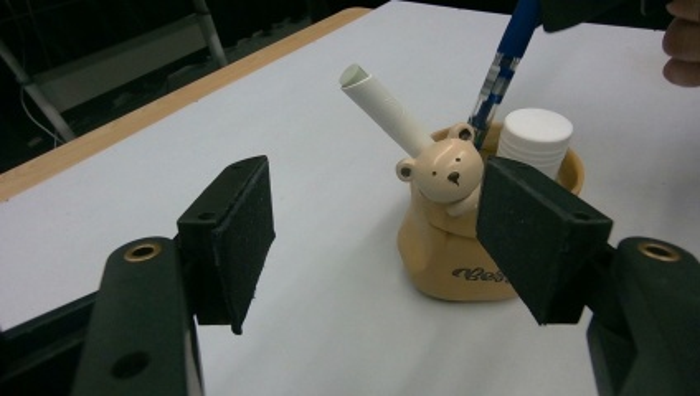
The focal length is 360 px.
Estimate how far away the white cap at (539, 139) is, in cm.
14.2
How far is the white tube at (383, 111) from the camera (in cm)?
13.2
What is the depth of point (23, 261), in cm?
26.8
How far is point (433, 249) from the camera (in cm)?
18.1
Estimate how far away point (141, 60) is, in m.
1.573
